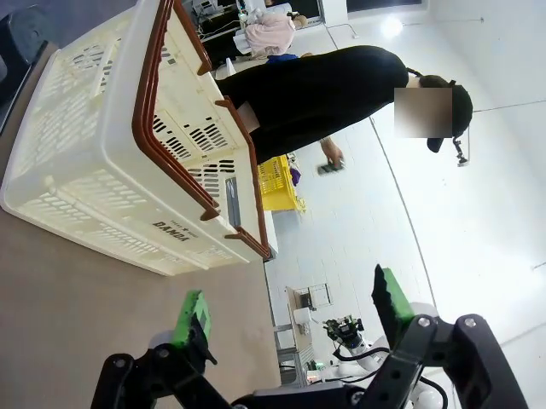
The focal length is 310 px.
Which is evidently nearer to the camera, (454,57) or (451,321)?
(451,321)

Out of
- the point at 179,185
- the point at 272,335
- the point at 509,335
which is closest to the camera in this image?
the point at 179,185

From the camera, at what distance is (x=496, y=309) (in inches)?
141.61

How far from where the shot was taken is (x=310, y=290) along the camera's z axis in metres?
3.162

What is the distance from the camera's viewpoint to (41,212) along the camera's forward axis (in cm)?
26.0

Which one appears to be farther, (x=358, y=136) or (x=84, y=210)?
(x=358, y=136)

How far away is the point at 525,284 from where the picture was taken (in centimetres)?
352.6

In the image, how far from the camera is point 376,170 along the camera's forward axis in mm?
4969

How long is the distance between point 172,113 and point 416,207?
475.3cm

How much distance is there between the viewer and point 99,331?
1.126ft

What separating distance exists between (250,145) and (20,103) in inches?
17.46

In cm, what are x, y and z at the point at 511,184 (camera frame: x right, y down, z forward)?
(400.2, -41.8, 410.0)

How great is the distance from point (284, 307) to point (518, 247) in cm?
389.5

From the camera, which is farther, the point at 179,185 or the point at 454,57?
the point at 454,57

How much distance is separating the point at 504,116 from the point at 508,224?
2113 millimetres

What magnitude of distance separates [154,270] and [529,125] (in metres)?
6.050

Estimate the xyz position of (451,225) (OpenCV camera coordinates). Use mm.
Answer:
(2795, 253, 4298)

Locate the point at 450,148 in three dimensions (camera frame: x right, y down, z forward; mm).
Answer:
(3064, -1054, 4701)

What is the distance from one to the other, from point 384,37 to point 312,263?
15.346 feet

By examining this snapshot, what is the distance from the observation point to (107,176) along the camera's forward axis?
0.231 m

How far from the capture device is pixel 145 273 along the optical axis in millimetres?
494

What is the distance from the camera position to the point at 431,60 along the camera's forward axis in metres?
4.955

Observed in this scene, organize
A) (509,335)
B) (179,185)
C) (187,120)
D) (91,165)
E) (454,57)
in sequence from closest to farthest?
(91,165) → (179,185) → (187,120) → (509,335) → (454,57)
